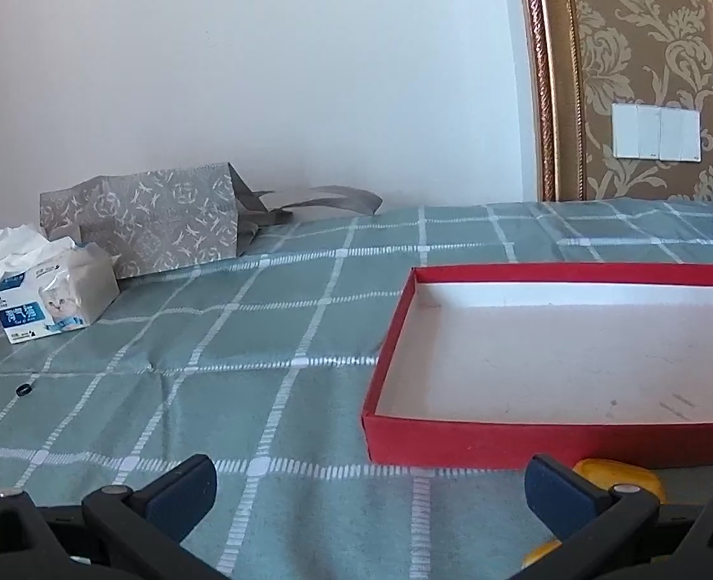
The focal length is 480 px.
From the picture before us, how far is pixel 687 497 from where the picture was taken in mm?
175

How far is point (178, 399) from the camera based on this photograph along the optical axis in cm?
31.5

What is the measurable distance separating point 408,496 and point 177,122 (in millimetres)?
803

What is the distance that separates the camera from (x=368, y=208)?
67.8 cm

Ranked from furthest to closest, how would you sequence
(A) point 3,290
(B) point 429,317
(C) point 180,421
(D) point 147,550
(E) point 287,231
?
(E) point 287,231 → (A) point 3,290 → (B) point 429,317 → (C) point 180,421 → (D) point 147,550

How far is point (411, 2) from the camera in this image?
0.691m

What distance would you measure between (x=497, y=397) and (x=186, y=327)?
28.6 centimetres

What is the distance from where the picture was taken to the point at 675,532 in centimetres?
7.2

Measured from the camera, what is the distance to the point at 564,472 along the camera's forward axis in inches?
4.30

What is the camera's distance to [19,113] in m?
0.806

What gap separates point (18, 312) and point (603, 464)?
0.563 meters

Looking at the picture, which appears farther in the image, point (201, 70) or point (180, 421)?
point (201, 70)

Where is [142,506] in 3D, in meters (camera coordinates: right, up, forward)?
(-0.047, -0.046, 0.089)

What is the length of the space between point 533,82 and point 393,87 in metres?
0.232

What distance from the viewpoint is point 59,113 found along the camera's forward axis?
80.4 centimetres

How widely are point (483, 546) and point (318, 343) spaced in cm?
21.2

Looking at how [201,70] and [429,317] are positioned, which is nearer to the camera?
[429,317]

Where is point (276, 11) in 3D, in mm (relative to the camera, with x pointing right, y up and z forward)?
(-138, 480, 715)

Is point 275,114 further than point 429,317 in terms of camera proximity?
Yes

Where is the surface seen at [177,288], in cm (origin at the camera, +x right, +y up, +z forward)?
(-20.2, 0.5, 51.8)

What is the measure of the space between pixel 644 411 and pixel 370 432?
0.160 m

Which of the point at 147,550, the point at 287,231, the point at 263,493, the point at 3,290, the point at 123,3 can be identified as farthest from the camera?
the point at 123,3

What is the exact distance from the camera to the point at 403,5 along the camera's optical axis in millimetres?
695
